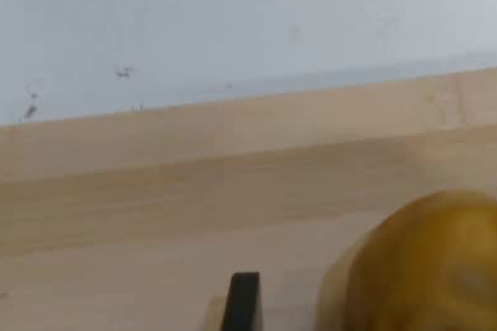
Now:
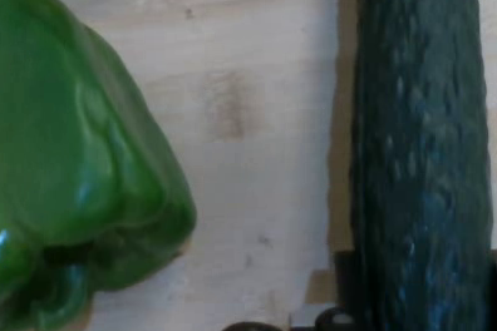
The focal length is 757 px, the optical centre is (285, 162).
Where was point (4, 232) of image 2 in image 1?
out of view
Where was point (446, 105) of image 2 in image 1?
out of view
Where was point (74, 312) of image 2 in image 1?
out of view
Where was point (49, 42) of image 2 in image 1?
out of view
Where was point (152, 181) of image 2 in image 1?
out of view
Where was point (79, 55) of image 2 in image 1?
out of view
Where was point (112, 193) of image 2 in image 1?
out of view
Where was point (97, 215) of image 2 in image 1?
out of view
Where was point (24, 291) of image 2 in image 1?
out of view
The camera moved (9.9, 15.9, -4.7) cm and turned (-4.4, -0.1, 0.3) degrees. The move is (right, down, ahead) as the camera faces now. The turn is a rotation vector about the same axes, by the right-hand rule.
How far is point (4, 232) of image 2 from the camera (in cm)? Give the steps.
Same point in image 1: out of view, so can't triangulate
Estimated depth ≈ 16.9 cm
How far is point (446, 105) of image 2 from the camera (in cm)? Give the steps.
Same point in image 1: out of view, so can't triangulate
Estimated depth ≈ 16.8 cm
